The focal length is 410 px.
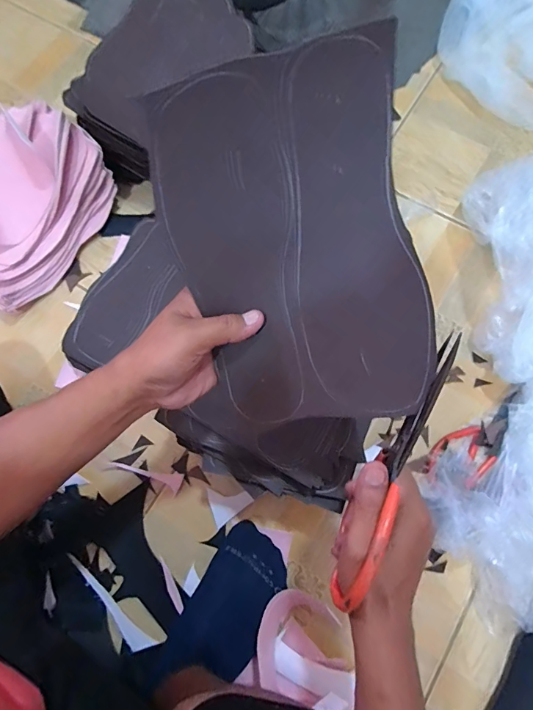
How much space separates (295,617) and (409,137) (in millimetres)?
730

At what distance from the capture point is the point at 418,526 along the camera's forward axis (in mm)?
294

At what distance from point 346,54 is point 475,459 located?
1.585ft

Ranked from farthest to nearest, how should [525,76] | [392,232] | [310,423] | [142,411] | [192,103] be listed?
[525,76] > [310,423] > [142,411] > [392,232] > [192,103]

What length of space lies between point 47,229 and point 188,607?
21.49 inches

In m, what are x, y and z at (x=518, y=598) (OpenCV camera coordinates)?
(0.277, 0.267, 0.445)

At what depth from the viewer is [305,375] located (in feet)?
1.053

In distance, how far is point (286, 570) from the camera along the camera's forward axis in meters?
0.504

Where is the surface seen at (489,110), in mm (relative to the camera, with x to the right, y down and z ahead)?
(378, -415, 688)

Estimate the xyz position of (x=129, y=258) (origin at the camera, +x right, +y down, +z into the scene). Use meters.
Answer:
(-0.205, -0.144, 0.608)

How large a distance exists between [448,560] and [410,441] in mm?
312

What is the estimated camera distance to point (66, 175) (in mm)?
585

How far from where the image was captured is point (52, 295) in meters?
0.619

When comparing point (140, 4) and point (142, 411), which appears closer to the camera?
point (142, 411)

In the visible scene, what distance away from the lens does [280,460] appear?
0.412m

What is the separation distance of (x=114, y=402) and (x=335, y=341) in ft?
0.573

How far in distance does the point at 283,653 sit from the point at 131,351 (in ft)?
1.331

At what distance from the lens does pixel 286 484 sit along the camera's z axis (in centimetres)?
42.7

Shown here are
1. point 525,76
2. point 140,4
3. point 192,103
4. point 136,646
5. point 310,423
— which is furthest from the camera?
point 525,76

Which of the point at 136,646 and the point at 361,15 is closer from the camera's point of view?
the point at 136,646

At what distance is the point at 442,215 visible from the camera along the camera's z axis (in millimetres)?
636

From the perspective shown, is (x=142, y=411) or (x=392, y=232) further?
(x=142, y=411)

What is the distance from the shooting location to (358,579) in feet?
0.884
